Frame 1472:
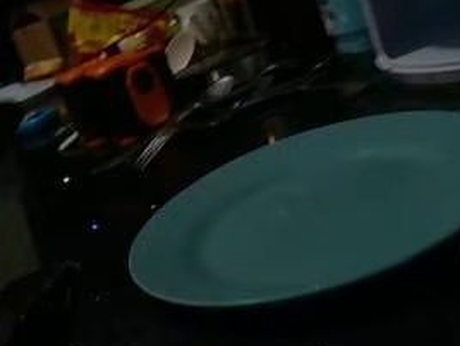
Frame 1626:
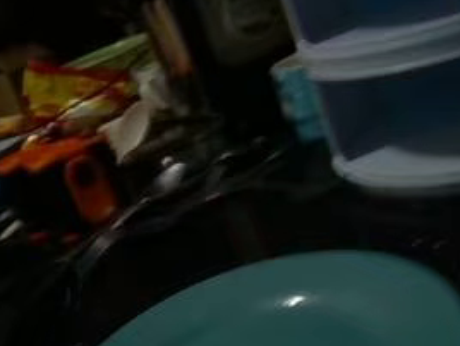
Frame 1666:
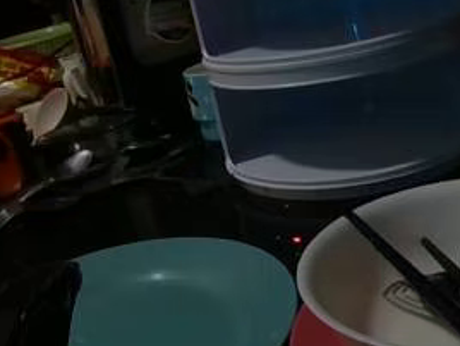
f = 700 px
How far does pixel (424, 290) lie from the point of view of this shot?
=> About 11.6 inches
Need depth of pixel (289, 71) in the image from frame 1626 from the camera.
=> About 27.4 inches
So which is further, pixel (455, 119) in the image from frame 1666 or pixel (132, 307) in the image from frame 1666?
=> Pixel (455, 119) in the image from frame 1666
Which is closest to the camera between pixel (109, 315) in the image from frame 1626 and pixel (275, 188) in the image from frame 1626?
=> Pixel (109, 315) in the image from frame 1626
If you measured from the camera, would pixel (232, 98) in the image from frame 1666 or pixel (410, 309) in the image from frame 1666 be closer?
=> Pixel (410, 309) in the image from frame 1666
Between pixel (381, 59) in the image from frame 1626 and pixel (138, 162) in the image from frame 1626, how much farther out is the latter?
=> About 11.8 inches
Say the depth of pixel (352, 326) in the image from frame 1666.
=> About 12.6 inches
